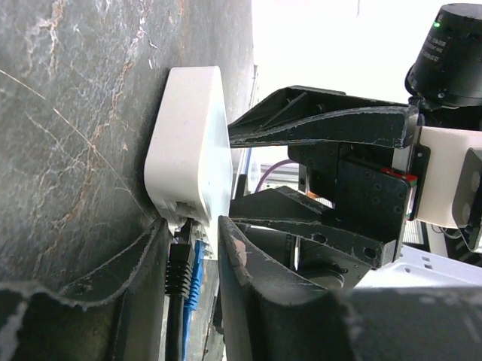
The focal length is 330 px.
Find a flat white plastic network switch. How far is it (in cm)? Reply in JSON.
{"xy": [187, 150], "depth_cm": 13.0}
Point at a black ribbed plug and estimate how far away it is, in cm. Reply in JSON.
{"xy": [178, 263], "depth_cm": 14.1}
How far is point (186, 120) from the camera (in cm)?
13.8
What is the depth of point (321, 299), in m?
0.038
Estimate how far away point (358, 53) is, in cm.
48.5
